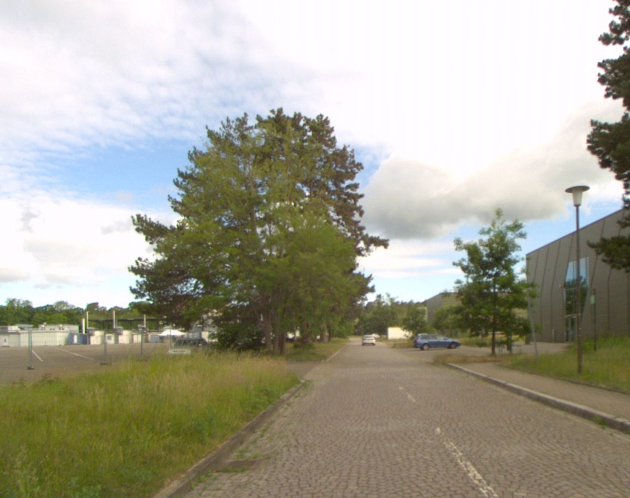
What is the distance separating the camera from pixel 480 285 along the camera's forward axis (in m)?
23.6

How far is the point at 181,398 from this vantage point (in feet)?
29.4

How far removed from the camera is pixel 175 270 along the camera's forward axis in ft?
117

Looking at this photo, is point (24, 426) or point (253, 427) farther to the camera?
point (253, 427)

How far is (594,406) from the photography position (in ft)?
29.4

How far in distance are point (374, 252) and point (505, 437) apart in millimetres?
35822

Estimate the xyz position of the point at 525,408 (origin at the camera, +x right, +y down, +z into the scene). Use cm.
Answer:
(480, 355, 1006)

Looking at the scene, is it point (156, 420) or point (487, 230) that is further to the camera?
point (487, 230)

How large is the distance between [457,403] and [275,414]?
4149 millimetres

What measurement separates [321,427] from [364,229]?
34541mm

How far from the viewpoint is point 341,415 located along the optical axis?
9.54m

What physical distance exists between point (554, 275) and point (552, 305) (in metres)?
3.05

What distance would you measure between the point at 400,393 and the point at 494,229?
50.9 ft

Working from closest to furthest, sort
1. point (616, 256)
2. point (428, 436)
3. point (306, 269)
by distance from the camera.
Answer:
point (428, 436), point (616, 256), point (306, 269)

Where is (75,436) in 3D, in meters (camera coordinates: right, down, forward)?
(-3.38, 2.67, 6.87)

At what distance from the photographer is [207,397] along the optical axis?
28.1 feet

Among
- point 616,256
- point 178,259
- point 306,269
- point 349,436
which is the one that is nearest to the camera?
point 349,436

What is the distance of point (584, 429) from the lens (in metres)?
7.68

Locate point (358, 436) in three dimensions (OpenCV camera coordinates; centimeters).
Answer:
(70, 300, 736)

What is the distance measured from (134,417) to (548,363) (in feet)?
45.6

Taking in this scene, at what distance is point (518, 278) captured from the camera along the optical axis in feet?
84.3

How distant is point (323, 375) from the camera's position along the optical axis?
63.7 ft

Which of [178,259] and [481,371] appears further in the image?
[178,259]
